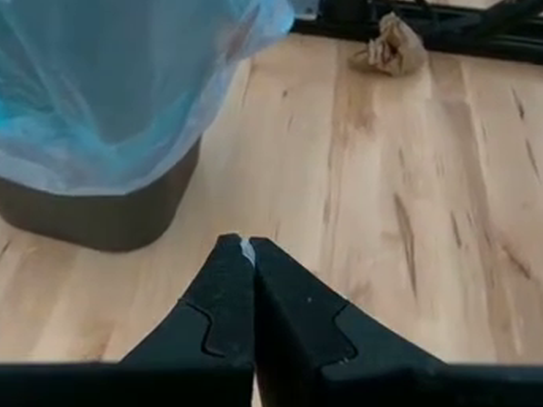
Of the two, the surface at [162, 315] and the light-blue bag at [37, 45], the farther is the surface at [162, 315].
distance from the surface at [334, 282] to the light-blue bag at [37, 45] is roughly 26.4 centimetres
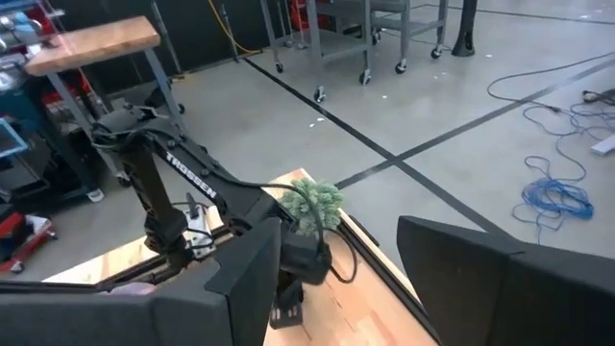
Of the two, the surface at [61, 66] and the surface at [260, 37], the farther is the surface at [260, 37].
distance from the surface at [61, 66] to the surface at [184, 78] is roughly 270.0 centimetres
